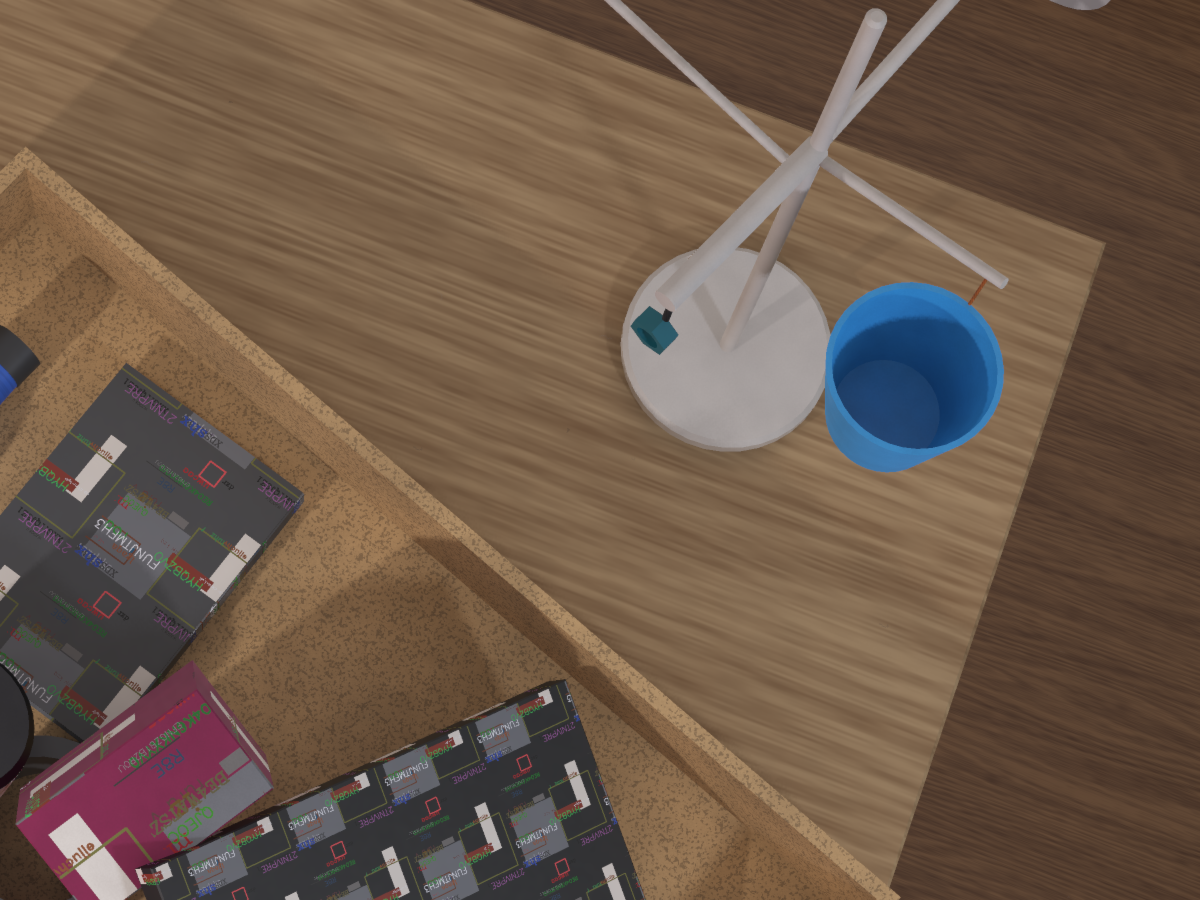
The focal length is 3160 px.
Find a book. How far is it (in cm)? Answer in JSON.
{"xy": [127, 551], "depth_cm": 166.6}
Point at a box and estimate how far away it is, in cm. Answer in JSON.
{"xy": [143, 788], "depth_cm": 150.4}
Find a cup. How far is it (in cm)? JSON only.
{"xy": [909, 376], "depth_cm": 152.4}
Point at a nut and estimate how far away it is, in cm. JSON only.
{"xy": [654, 330], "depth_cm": 145.8}
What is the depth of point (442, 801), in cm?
157.4
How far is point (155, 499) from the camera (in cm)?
167.5
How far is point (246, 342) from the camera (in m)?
1.65
